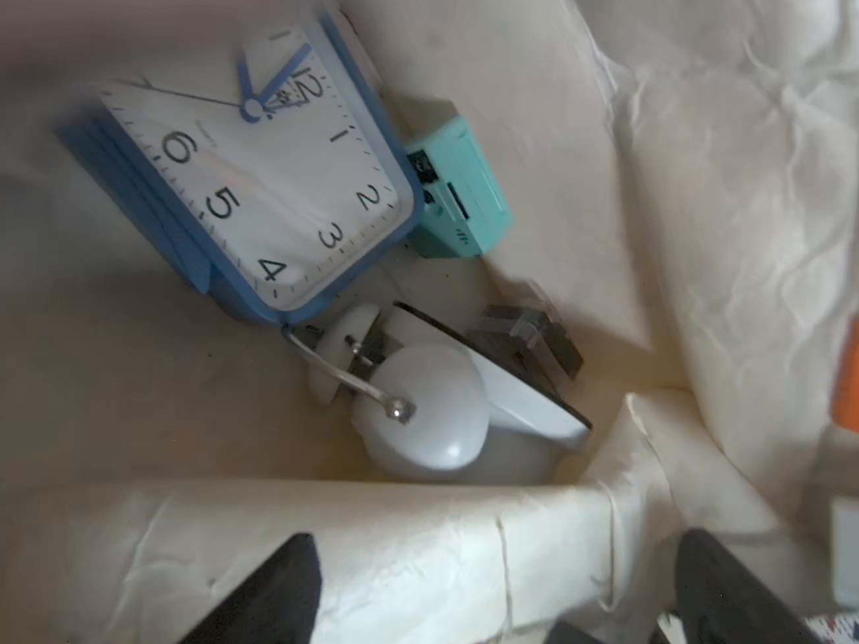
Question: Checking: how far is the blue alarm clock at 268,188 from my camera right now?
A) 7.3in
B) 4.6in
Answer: A)

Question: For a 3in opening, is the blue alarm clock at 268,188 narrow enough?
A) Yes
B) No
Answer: B)

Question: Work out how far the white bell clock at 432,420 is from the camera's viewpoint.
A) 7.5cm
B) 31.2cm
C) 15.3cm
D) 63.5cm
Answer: C)

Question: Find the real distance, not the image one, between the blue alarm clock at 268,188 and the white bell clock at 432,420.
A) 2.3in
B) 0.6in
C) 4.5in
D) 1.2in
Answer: C)

